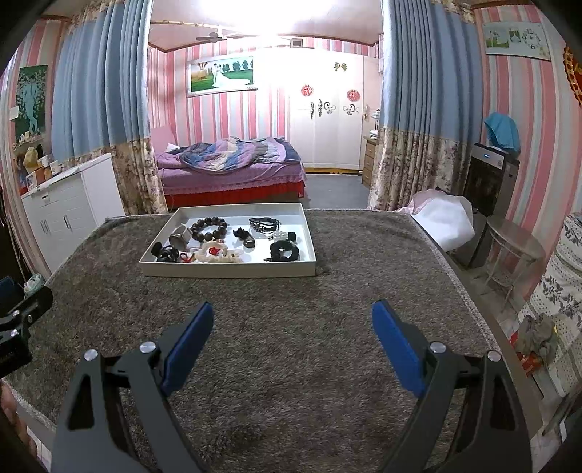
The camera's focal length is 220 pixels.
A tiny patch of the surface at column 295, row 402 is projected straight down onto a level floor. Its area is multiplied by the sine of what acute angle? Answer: 90 deg
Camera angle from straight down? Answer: 58 deg
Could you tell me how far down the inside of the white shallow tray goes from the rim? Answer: 29 millimetres
